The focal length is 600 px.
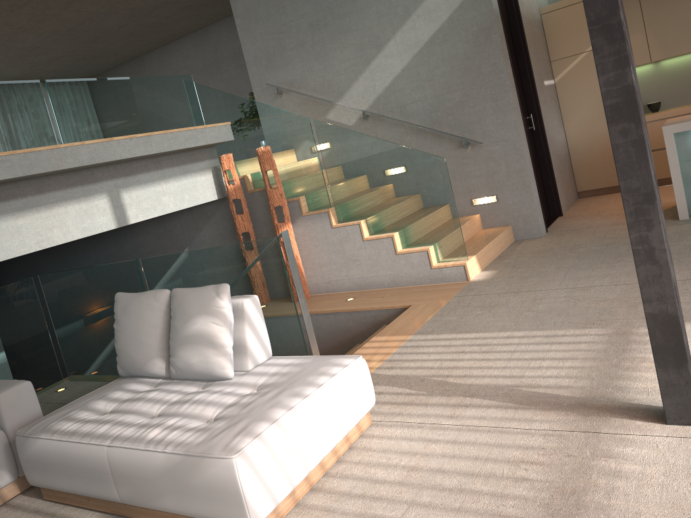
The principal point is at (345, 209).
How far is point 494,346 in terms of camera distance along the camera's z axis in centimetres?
370

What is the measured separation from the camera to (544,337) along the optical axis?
143 inches

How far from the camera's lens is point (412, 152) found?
17.8ft

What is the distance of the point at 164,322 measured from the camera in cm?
338

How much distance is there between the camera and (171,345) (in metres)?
3.28

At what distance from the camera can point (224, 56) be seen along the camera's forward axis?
1140 cm

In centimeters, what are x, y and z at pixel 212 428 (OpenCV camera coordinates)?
(-55, 91, 248)

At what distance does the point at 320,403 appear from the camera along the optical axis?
2659mm

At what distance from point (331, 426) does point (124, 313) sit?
1519 mm

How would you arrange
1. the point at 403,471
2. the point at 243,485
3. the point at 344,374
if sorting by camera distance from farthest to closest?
the point at 344,374
the point at 403,471
the point at 243,485

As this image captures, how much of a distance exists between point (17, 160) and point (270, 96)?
12.5ft

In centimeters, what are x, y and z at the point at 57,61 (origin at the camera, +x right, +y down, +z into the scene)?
(-547, -280, 1130)

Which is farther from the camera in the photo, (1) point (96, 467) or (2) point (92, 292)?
(2) point (92, 292)

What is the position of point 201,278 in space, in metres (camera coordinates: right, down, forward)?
(-0.99, 0.48, 4.11)

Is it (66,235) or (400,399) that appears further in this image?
(66,235)

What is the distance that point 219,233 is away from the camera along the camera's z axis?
677 centimetres

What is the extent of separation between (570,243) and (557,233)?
53cm

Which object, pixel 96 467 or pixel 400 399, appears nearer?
pixel 96 467

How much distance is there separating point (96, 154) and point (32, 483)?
2.70m

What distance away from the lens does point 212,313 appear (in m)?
3.13

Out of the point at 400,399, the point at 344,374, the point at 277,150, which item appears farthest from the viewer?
the point at 277,150

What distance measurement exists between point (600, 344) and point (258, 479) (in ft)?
6.83

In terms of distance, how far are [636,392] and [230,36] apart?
10.0 meters
